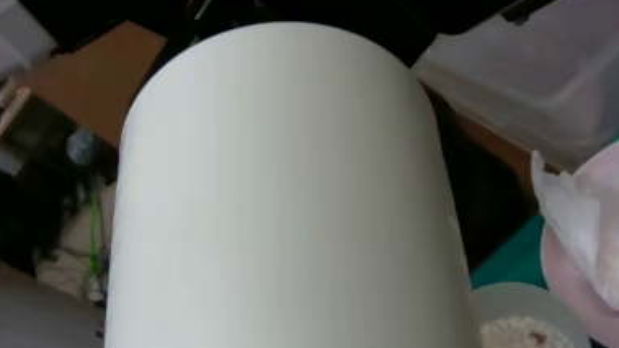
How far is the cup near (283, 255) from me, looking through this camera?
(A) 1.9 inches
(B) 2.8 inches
(B) 2.8 inches
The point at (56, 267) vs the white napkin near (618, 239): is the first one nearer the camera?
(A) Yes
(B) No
(B) No
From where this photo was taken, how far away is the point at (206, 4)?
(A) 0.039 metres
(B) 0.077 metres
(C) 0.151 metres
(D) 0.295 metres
(C) 0.151 metres
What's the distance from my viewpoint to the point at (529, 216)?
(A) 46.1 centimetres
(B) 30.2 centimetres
(A) 46.1 centimetres
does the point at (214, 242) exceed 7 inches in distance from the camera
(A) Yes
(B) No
(B) No
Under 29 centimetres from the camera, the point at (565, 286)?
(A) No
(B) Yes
(A) No
